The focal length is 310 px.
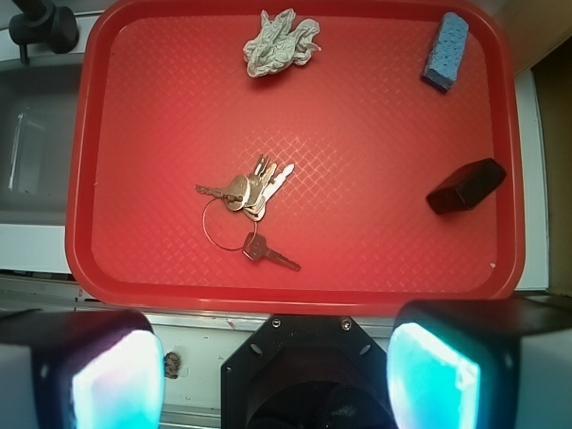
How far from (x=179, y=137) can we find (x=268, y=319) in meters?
0.187

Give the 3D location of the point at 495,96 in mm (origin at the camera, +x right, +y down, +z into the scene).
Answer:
(210, -118, 308)

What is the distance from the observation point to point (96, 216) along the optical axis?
28.0 centimetres

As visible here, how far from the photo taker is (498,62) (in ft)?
1.014

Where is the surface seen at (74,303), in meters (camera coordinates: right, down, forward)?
(-0.202, 0.086, 0.277)

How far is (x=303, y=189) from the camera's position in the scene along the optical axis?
0.289 m

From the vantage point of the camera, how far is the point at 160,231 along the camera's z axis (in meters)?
0.282

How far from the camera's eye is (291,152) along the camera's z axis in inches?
11.49

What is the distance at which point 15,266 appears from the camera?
0.279 m

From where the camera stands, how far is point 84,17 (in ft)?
1.007

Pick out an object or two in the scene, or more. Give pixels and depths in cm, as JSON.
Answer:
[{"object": "keys", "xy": [246, 198], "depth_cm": 28.2}, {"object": "tray", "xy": [120, 128], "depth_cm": 28.9}]

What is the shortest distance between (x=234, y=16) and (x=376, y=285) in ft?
0.969

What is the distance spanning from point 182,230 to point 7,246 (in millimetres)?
187

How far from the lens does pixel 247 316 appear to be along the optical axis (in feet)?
0.900

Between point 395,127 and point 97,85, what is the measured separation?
0.290 meters
